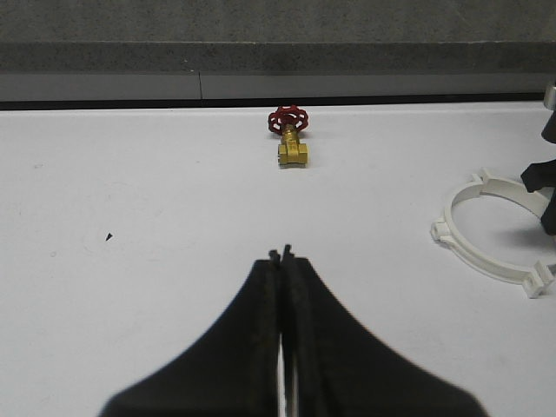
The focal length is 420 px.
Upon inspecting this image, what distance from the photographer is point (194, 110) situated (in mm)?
597

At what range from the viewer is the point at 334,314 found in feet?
0.291

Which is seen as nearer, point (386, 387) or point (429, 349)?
point (386, 387)

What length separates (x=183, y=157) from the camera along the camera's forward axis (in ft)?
1.713

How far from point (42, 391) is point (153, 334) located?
8.6cm

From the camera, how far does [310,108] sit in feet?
2.006

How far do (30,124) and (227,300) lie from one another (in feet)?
1.229

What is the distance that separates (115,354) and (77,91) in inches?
14.91

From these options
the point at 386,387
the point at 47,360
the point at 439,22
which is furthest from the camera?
the point at 439,22

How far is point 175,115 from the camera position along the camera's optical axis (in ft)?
1.930

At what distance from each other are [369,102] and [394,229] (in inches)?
9.55

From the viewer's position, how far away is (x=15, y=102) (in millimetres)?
582

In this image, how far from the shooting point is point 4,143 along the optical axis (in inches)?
20.79

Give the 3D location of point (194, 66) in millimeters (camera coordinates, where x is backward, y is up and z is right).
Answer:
(-560, 161, -111)

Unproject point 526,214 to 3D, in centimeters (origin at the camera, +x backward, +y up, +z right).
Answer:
(-47.1, -2.7, 27.2)

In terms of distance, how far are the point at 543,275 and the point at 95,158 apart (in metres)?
0.489

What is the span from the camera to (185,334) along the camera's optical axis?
0.356m

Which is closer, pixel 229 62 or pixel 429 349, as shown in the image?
pixel 429 349

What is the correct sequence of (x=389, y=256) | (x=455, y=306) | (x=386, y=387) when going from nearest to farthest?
(x=386, y=387), (x=455, y=306), (x=389, y=256)

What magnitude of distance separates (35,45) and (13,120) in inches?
4.24

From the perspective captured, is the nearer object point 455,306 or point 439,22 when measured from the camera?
point 455,306

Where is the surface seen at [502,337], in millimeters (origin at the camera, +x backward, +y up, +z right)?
(-362, -125, 189)

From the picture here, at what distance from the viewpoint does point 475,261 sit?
16.25 inches
